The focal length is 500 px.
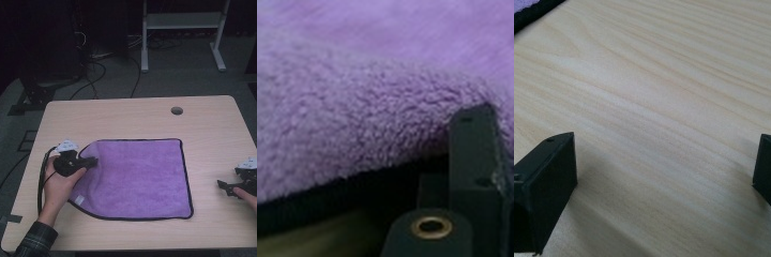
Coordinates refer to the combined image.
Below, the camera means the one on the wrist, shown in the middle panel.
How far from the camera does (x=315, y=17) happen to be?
0.218 meters

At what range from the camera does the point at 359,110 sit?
10.4cm

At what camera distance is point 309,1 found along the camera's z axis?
8.80 inches

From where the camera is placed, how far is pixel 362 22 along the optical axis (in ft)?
0.721

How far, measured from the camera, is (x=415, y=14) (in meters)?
0.225

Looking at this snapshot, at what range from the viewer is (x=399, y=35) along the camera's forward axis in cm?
21.6

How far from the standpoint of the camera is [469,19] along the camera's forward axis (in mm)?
227

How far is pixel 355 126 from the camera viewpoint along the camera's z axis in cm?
10.5
